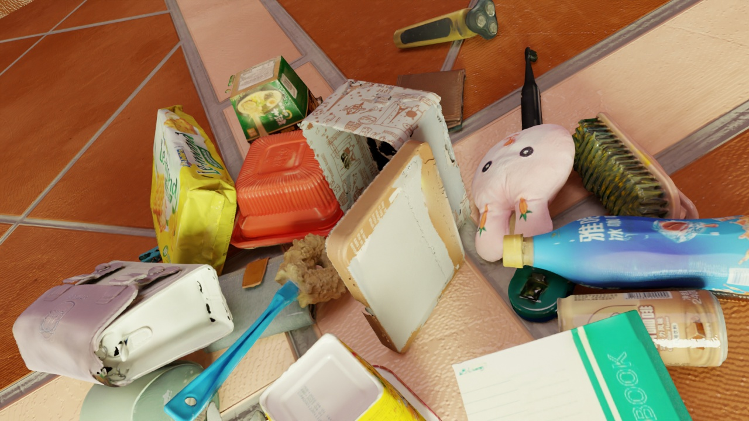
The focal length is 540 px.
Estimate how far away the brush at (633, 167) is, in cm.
53.5
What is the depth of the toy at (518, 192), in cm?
56.5
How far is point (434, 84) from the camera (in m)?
0.735
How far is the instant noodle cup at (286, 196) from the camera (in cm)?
70.1
